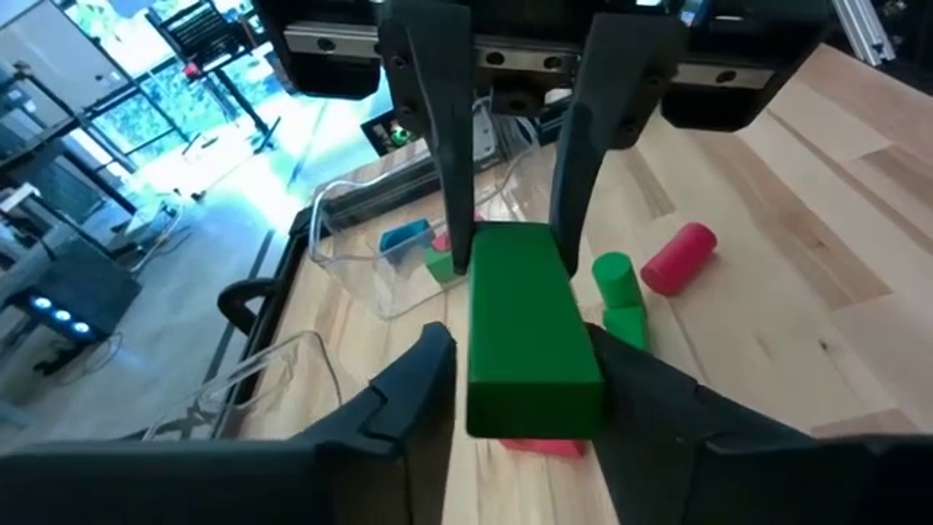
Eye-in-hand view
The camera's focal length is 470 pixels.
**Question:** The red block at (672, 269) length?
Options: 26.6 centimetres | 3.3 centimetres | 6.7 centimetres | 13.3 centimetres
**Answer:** 6.7 centimetres

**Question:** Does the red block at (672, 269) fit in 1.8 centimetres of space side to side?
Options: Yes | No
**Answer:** No

